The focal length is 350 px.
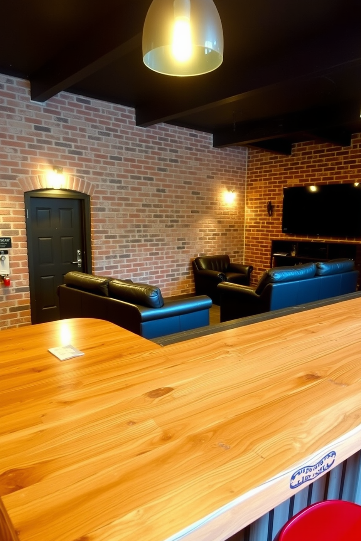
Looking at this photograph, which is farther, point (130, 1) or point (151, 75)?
point (151, 75)

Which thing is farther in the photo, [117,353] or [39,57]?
[39,57]

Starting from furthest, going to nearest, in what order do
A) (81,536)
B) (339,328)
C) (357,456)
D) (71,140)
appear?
(71,140), (339,328), (357,456), (81,536)

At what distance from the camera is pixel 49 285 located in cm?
456

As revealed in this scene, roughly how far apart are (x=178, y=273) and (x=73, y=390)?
16.3ft

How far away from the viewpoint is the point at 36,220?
432 cm

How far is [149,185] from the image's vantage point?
5.32m

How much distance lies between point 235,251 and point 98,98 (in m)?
3.69

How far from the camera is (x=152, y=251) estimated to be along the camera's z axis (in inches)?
216

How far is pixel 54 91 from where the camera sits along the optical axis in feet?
12.2

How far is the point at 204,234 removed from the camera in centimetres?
622

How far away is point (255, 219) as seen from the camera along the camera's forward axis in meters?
6.94

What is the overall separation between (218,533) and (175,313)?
2.42 metres

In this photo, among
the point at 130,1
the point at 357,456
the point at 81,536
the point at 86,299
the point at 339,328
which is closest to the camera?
the point at 81,536

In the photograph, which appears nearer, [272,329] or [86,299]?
[272,329]

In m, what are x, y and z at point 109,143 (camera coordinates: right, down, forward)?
(-0.97, -1.73, 4.83)

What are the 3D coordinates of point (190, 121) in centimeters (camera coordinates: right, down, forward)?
(16, -231, 549)

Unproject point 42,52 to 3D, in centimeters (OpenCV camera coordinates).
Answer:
(-131, -207, 339)

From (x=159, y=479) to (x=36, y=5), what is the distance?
324cm

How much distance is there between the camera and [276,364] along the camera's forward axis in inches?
42.1

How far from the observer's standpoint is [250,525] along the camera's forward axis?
85 centimetres

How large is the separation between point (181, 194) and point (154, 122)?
4.37ft

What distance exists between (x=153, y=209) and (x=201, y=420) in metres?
4.84
